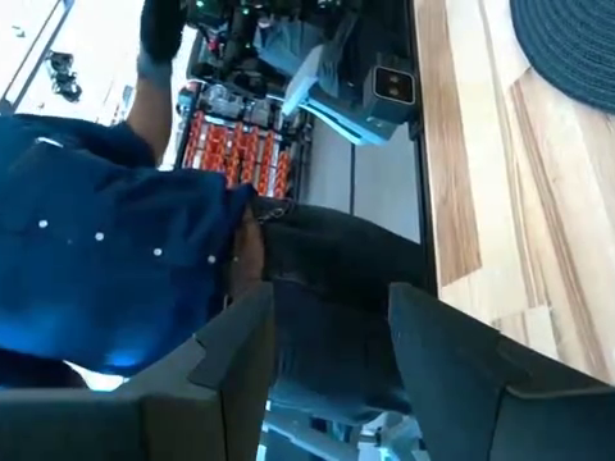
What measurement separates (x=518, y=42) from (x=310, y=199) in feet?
6.956

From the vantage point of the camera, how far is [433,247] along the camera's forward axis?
1.052 ft

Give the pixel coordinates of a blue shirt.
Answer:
(57, 243)

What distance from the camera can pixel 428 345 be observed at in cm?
8.2

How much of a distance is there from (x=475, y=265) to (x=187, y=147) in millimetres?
2385

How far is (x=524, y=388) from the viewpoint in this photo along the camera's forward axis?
0.190ft

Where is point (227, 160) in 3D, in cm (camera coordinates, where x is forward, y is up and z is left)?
(249.8, 42.1, 48.3)

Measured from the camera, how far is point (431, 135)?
14.19 inches

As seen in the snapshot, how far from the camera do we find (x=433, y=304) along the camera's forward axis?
0.090 metres

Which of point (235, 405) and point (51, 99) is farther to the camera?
point (51, 99)

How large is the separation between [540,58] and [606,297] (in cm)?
15.2

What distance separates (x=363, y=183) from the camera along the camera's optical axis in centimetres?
181.9

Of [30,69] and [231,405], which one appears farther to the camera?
[30,69]

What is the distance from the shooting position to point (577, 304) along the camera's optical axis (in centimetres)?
19.8

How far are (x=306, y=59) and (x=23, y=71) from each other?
2.138 meters

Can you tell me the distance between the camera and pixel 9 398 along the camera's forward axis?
33 millimetres

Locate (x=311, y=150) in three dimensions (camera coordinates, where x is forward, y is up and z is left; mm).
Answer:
(2599, 499, -27)

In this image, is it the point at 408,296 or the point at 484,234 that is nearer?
the point at 408,296
